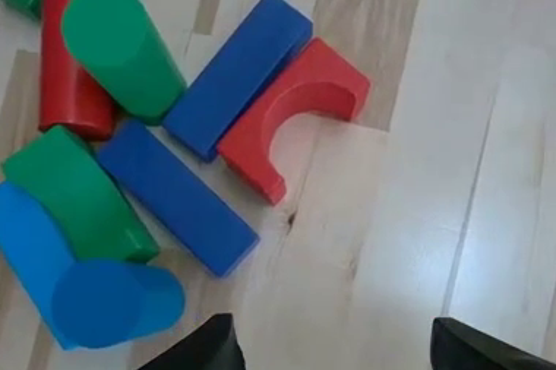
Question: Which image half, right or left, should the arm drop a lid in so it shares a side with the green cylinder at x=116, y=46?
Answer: left

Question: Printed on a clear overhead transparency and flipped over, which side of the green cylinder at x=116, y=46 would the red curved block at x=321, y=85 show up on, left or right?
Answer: left

